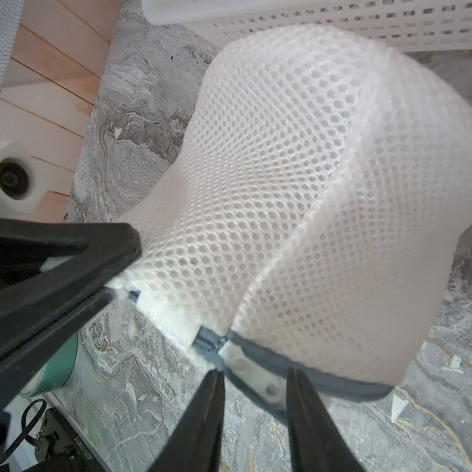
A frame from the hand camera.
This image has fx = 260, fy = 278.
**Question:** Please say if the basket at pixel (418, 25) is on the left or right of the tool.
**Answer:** Right

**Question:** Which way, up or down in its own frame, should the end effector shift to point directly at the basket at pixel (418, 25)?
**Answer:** Up

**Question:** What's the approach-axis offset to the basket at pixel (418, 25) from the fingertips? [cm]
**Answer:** 16.3 centimetres

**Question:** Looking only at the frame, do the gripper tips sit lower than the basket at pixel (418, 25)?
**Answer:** Yes

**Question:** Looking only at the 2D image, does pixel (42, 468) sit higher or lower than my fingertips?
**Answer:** Lower

